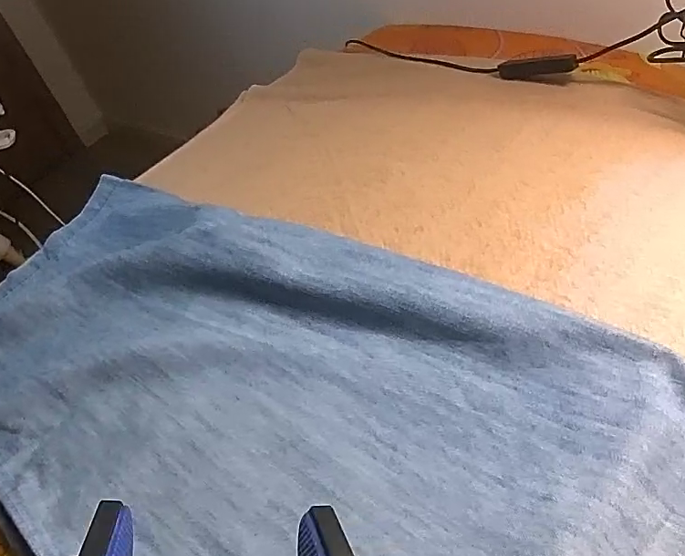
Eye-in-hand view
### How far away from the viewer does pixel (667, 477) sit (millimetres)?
163

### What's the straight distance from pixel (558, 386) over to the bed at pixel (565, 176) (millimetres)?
158

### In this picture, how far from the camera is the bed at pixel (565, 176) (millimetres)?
320

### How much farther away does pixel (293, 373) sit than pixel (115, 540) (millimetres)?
154

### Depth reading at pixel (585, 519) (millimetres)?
161

